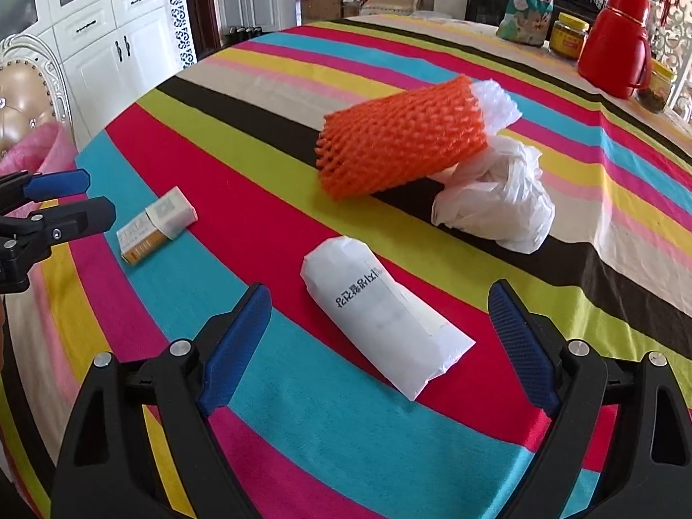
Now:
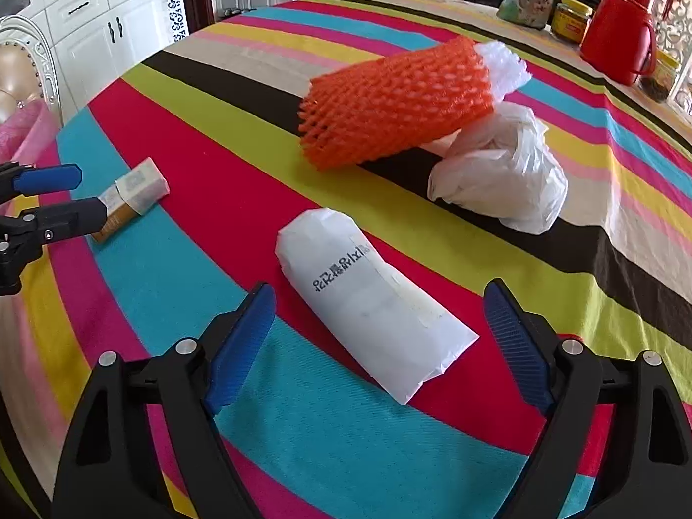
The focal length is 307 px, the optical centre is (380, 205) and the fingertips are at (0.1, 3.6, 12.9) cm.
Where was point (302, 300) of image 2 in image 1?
[326, 315]
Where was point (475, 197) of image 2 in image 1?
[473, 222]
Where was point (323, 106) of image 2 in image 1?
[338, 143]
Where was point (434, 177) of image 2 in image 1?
[437, 205]
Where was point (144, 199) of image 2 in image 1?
[174, 225]
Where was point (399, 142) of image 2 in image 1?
[406, 175]
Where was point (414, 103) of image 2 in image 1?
[418, 143]
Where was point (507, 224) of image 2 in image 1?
[503, 244]
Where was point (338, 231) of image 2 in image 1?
[356, 256]
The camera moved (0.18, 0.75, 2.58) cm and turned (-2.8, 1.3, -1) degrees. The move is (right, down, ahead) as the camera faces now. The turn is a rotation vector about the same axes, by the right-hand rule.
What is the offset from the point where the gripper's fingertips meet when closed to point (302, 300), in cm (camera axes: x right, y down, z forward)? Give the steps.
In image 1: (326, 315)
Lens distortion: small
Without the rotation = (326, 315) rotated by (2.8, -1.3, 1) degrees = (318, 298)
Parallax in x = 318 − 302 = 16 px
Pixels from centre = 318 − 380 = -62 px
Depth = (focal length × move right − pixels from centre × move ahead) / parallax = (307 × 0.18 − (-62) × 2.58) / 16 = (55.26 − (-159.96)) / 16 = 215.22 / 16 = 13.5 cm
Right of the camera ≈ -3.6 cm
Down from the camera ≈ 4.4 cm
Offset = (right, down, depth) − fingertips = (-3.6, 4.4, 13.5) − (0.1, 3.6, 12.9) = (-3.7, 0.8, 0.6) cm
Is that point where the fingertips would close? maybe
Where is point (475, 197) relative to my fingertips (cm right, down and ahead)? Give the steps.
In image 1: (473, 222)
Lens distortion: too large to triangulate
Estimated depth ≈ 16.3 cm
Right of the camera ≈ 5.3 cm
Down from the camera ≈ -0.5 cm
Offset = (right, down, depth) − fingertips = (5.3, -0.5, 16.3) − (0.1, 3.6, 12.9) = (5.2, -4.1, 3.4) cm
Is that point where the fingertips would close? no
